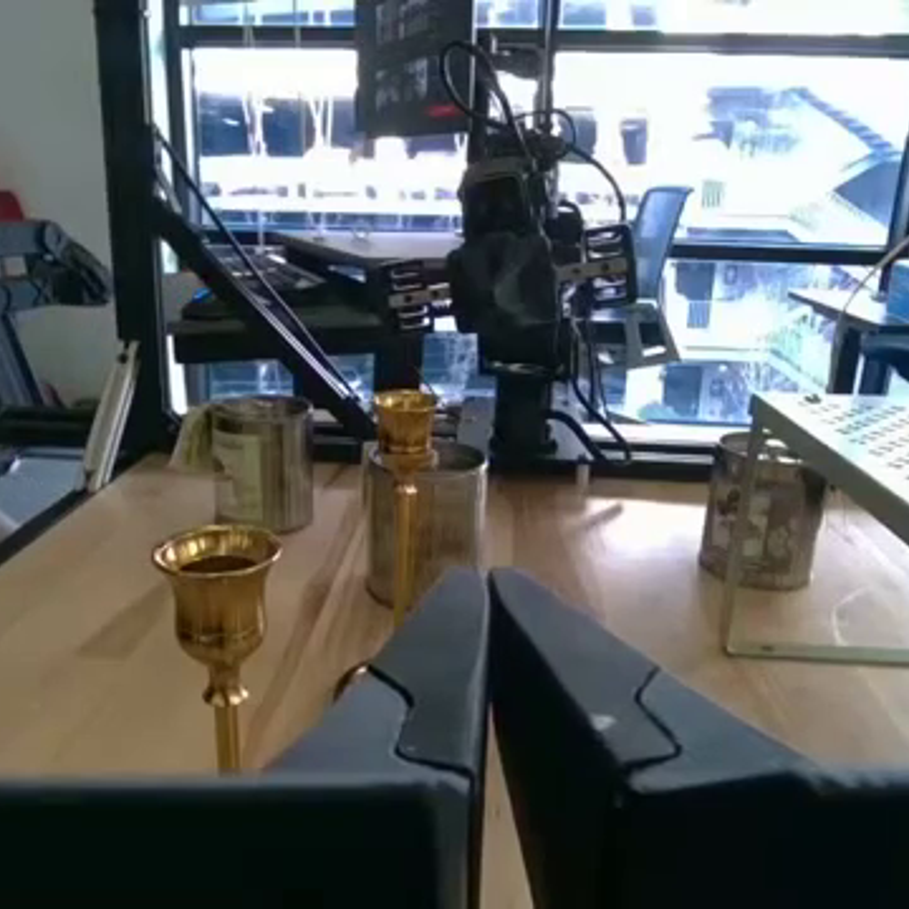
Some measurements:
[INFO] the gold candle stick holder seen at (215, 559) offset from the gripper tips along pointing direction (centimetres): 9.8
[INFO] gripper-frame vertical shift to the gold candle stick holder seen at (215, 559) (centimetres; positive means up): -4.7
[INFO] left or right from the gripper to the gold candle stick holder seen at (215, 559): left
